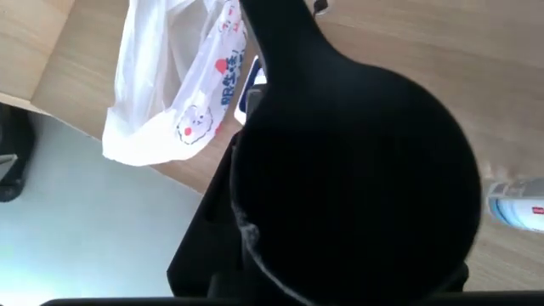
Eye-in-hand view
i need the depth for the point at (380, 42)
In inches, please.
16.9in
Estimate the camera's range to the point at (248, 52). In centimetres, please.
49.1cm
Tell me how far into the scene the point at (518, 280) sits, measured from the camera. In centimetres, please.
32.1cm
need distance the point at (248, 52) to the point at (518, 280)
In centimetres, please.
49.3cm
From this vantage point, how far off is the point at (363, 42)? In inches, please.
17.2in
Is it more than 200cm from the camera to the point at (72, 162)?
no
